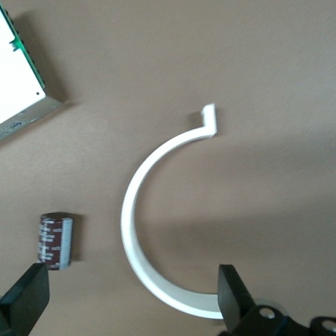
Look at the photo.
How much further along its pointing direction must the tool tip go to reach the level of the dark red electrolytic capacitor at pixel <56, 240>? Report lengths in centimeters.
8.7 cm.
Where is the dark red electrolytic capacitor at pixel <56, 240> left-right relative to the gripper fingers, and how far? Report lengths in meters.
0.072 m left.
